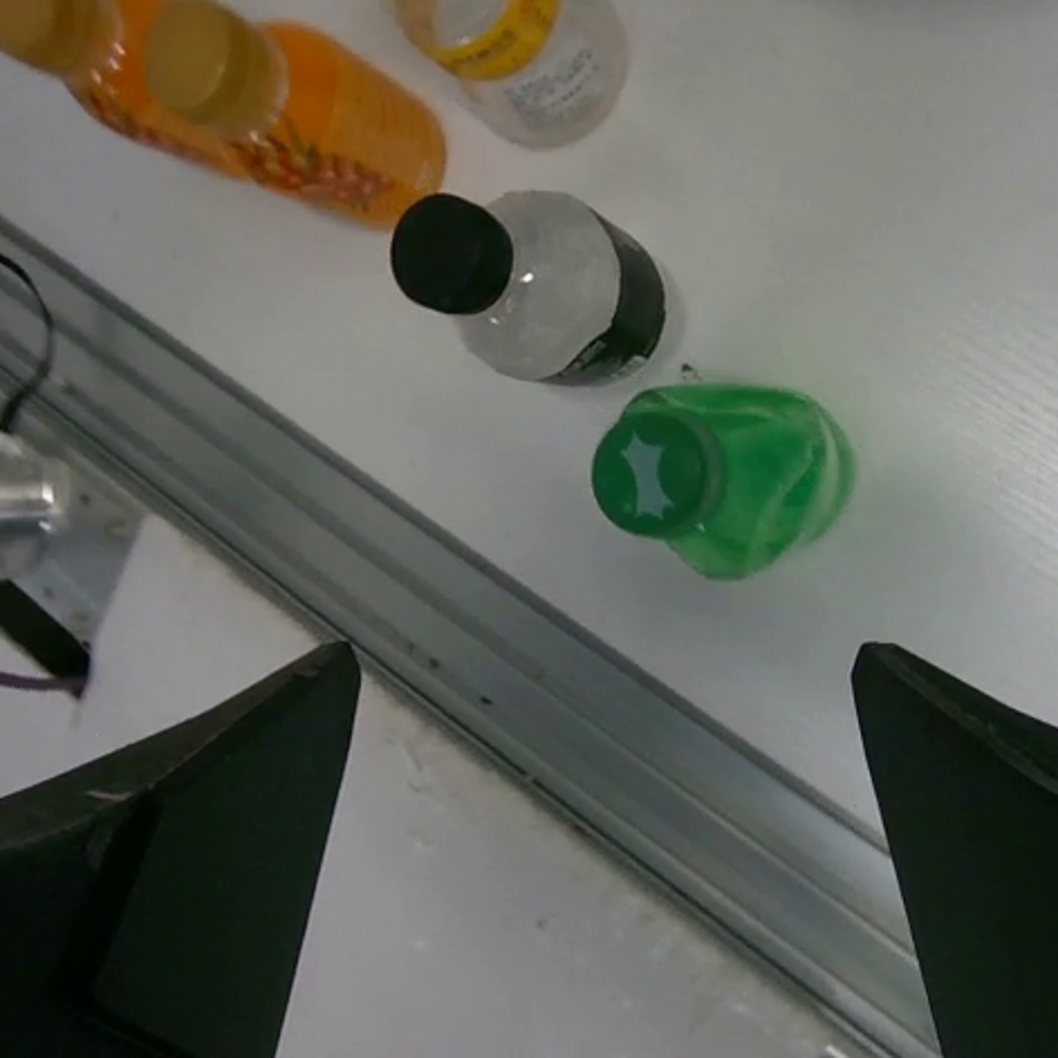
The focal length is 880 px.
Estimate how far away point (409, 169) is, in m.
0.366
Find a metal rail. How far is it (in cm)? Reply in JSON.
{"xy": [769, 861], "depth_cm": 35.5}
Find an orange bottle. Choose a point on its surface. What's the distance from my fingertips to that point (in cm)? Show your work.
Where the fingertips would meet: at (602, 664), depth ≈ 14.9 cm
Orange bottle: at (317, 122), depth ≈ 32.0 cm
Ahead = object depth - fingertip depth = 32.0 - 14.9 = 17.1 cm
Right of the fingertips ≈ -10.7 cm
Down from the fingertips ≈ -17.1 cm
Straight-line distance = sqrt(ahead^2 + right^2 + down^2) = sqrt(17.1^2 + (-10.7)^2 + (-17.1)^2) = 26.4 cm
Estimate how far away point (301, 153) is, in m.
0.325
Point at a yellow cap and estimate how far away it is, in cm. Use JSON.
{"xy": [43, 25], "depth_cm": 31.3}
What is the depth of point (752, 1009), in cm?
35.4
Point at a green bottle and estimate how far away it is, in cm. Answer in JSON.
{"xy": [729, 474], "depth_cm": 20.8}
